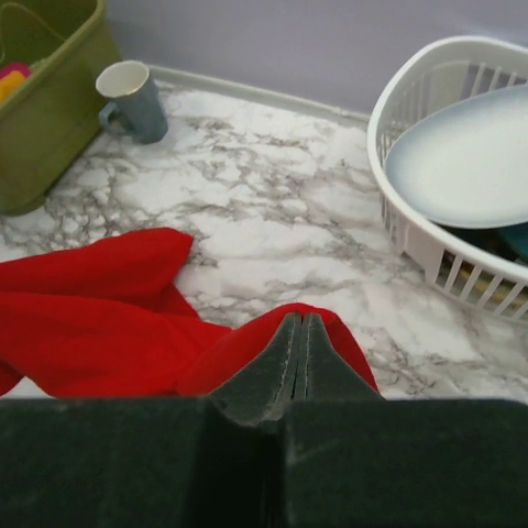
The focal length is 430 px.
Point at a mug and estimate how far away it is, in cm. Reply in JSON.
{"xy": [133, 97], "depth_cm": 64.8}
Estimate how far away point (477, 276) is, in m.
0.465
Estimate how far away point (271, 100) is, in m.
0.780
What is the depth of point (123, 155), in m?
0.734
